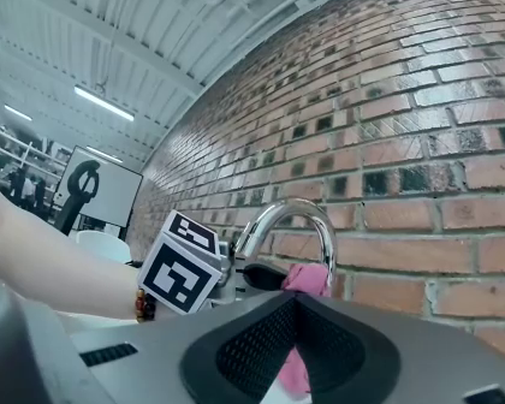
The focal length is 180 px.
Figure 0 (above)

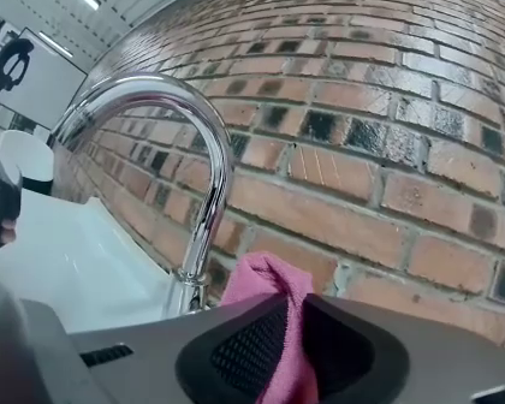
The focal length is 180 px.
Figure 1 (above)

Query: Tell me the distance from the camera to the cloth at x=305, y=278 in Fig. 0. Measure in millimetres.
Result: 198
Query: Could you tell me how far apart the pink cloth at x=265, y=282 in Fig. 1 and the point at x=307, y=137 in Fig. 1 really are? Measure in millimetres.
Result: 197
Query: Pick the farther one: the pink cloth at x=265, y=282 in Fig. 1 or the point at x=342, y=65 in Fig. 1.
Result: point at x=342, y=65 in Fig. 1
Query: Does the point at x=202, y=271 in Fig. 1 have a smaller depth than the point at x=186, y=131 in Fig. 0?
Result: Yes
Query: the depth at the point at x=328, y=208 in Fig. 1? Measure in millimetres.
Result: 200
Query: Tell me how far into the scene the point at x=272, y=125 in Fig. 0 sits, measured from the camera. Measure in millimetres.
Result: 581
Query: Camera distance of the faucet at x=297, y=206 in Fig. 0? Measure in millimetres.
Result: 195
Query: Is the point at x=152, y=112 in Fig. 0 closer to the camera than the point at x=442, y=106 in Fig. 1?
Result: No
